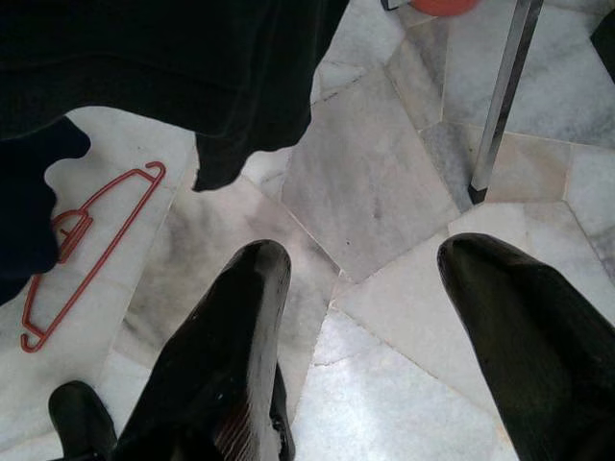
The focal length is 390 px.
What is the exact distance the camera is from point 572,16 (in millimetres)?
782

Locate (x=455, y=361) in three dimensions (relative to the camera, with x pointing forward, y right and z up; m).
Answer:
(0.654, 0.246, -0.222)

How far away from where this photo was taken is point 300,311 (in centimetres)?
65.1

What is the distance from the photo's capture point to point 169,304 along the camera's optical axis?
641mm

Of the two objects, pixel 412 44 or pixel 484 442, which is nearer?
pixel 484 442

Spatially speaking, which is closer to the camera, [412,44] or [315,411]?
[315,411]

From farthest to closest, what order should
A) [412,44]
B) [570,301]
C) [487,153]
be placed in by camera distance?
[412,44], [487,153], [570,301]

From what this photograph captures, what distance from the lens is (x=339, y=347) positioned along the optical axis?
2.117 ft

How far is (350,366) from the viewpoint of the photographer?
642 millimetres

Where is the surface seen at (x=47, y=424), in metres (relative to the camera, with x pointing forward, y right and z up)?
(0.603, -0.401, -0.301)

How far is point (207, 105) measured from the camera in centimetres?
12.8

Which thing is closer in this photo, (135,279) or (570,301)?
(570,301)

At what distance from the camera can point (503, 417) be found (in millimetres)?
77

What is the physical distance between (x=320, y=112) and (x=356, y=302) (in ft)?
1.123

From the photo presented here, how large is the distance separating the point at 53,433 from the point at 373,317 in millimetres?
530

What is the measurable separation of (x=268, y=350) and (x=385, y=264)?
61.5cm

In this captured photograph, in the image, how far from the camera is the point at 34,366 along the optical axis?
2.010 ft

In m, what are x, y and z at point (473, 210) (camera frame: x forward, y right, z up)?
(0.699, 0.296, 0.032)

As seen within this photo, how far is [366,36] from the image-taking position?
2.414 feet

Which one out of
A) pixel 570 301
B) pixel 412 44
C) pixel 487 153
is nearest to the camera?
pixel 570 301

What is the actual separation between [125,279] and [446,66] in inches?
27.29

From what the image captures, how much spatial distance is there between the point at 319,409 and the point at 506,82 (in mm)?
559

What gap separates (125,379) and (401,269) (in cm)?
48.4
